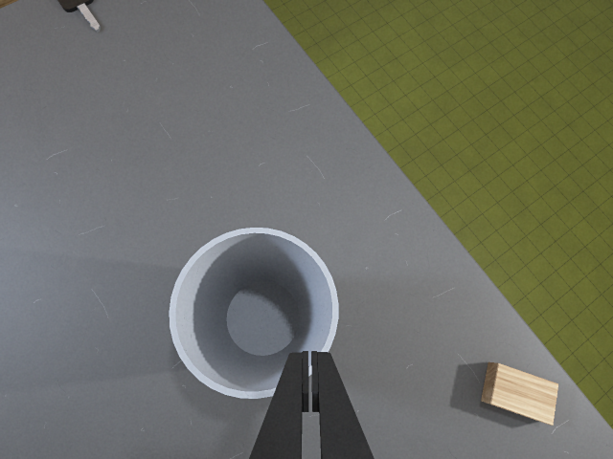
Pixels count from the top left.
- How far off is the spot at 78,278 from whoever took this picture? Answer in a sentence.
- I'd say 0.279 m.
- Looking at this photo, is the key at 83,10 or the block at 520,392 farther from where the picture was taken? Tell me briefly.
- Looks like the key.
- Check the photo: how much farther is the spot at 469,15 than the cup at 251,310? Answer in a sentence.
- The spot at 469,15 is farther by 0.881 m.
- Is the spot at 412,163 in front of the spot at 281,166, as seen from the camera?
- no
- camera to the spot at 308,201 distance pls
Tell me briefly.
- Somewhere near 0.305 m.
